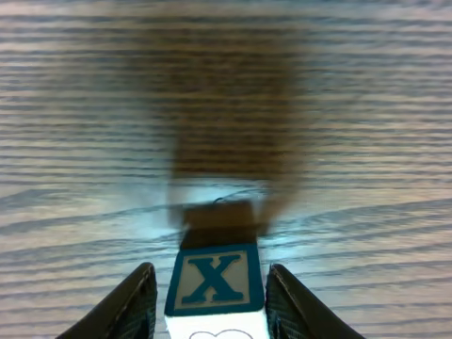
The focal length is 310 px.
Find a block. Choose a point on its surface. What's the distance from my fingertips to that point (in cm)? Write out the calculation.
Where the fingertips would meet: pixel (209, 280), depth ≈ 9.5 cm
Block: pixel (216, 299), depth ≈ 9.0 cm
Ahead = object depth - fingertip depth = 9.0 - 9.5 = -0.5 cm
Right of the fingertips ≈ 0.2 cm
Down from the fingertips ≈ 0.4 cm
Straight-line distance = √(ahead² + right² + down²) = √((-0.5)² + 0.2² + 0.4²) = 0.7 cm
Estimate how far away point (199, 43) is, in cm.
8.4
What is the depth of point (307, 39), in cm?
8.2
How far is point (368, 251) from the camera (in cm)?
11.0
